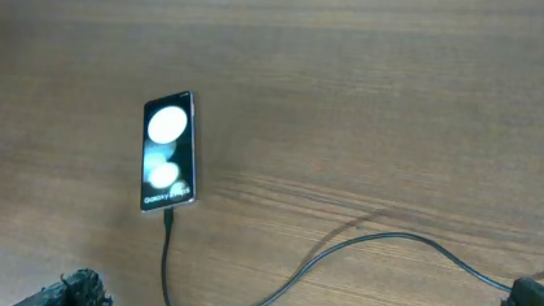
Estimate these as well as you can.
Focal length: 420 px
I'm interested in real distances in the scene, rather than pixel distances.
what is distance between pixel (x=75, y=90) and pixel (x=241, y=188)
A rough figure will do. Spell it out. thirteen inches
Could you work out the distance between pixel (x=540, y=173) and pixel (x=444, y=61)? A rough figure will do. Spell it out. seven inches
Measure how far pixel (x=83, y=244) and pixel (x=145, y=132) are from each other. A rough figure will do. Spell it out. six inches
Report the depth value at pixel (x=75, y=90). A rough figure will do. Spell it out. twenty-six inches
